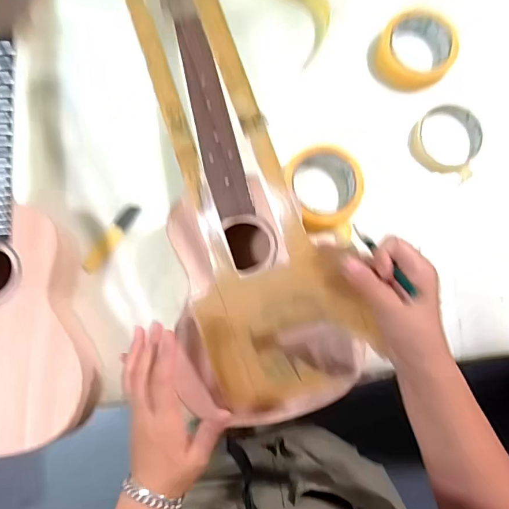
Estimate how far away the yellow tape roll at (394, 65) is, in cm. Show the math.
Opposite edges: (368, 51), (459, 51)
Actual size parallel to the image plane ≈ 11.5 cm
Size in pixels = 459 − 368 = 91 px
Focal length ≈ 410 px
Distance = focal length × actual size ÷ size in pixels = 410 × 11.5 ÷ 91 = 51.8 cm
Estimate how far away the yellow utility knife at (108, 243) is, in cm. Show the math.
Opposite edges: (134, 204), (87, 272)
Actual size parallel to the image plane ≈ 10.2 cm
Size in pixels = √((134 − 87)² + (272 − 204)²) = 83 px
Distance = focal length × actual size ÷ size in pixels = 410 × 10.2 ÷ 83 = 50.4 cm
